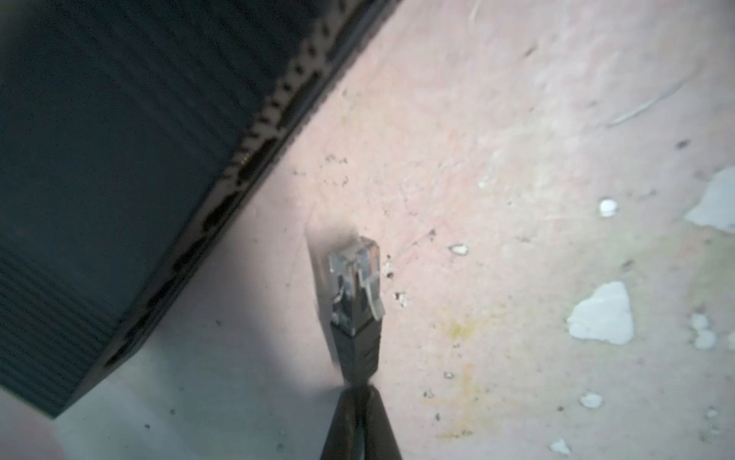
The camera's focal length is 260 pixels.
Between the spot at pixel 212,408 and the black ribbed box at 119,159, the object deeper in the scene is the spot at pixel 212,408.
The spot at pixel 429,436 is farther from the camera than the pink table at 517,119 by 4.1 cm.
In camera coordinates, the spot at pixel 314,312 has a depth of 8.6 cm.
The 3D distance between the black ribbed box at 119,159 and the pink table at 517,119 comes to 8.2 cm.
Weighing the spot at pixel 372,205 against the spot at pixel 138,222 for camera distance, the nearer is the spot at pixel 138,222.
From the lens, the spot at pixel 319,413 is about 10.3 cm away.
Taking depth into account, the spot at pixel 138,222 and the spot at pixel 363,212 are 4.9 cm apart.
The estimated depth of the spot at pixel 363,212 from the camera is 7.2 cm.
